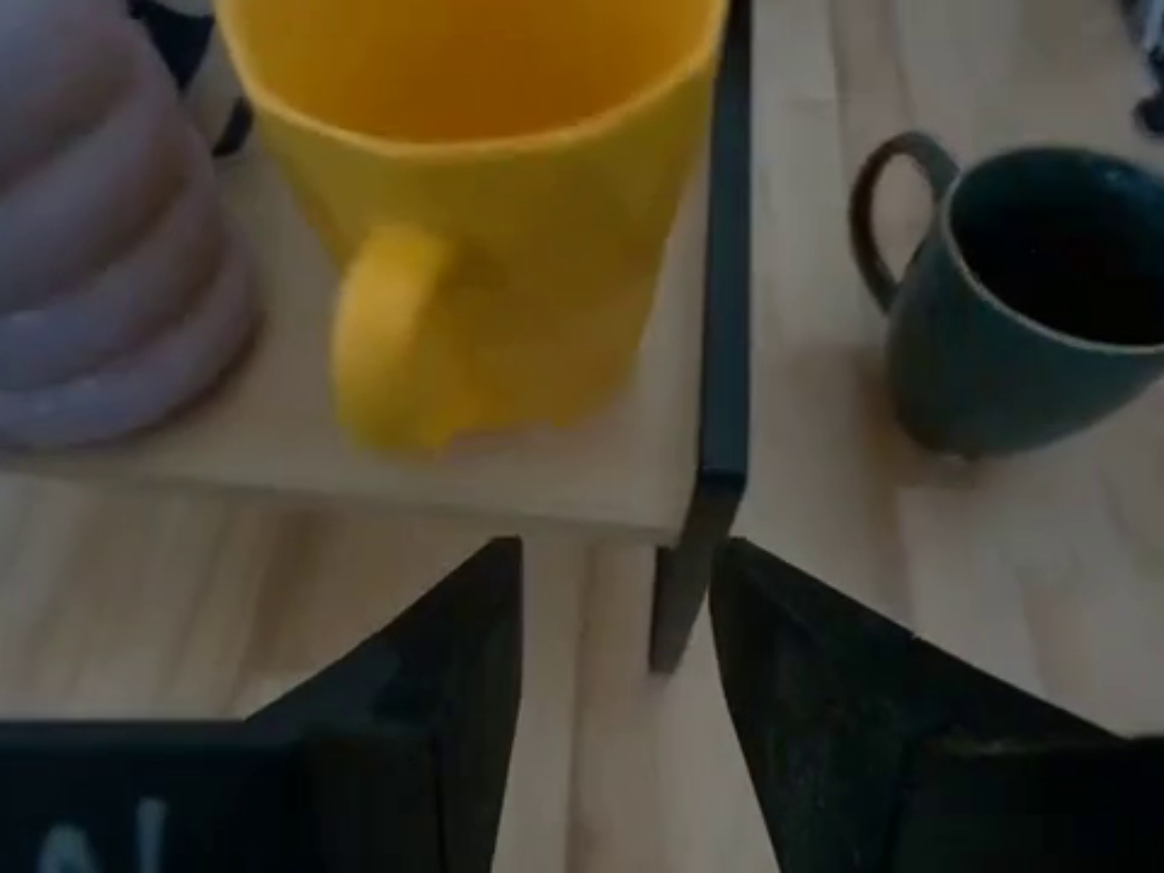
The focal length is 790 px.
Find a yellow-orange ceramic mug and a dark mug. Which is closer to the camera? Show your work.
Yellow-orange ceramic mug: at (486, 277), depth ~ 14.2 cm
Dark mug: at (1063, 289), depth ~ 33.4 cm
Depths: 14.2 < 33.4
Answer: yellow-orange ceramic mug
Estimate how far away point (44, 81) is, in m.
0.133
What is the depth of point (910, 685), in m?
0.065
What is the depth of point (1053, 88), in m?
0.481
